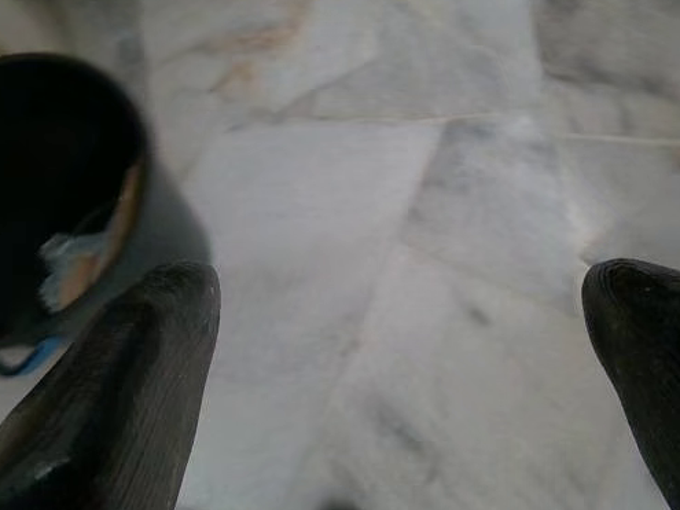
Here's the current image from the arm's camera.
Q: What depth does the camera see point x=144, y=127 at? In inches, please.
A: 18.9 inches
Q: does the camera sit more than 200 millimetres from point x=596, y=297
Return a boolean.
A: False
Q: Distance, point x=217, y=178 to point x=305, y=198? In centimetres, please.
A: 13.4 centimetres
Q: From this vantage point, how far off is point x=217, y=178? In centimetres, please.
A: 79.1 centimetres
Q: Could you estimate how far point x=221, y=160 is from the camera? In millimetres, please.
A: 799 millimetres
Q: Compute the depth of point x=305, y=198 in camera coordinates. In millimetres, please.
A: 769 millimetres
